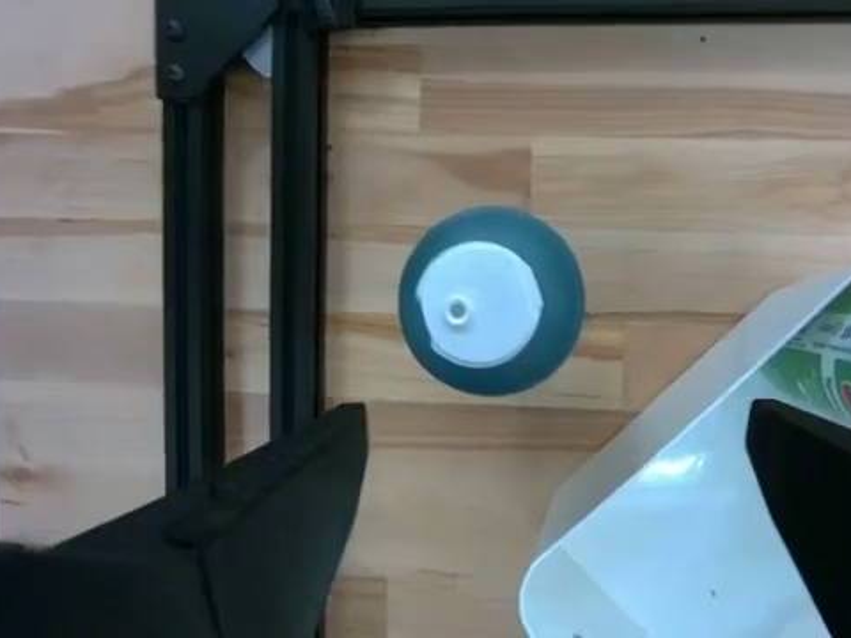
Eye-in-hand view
With respect to the white cap located at (476, 291), the black frame rail located at (208, 29) is positioned to the left in the frame.
the on-screen vertical direction for getting the white cap located at (476, 291) to the black frame rail located at (208, 29) is up
toward the black frame rail located at (208, 29), the camera-relative depth direction for the white cap located at (476, 291): farther
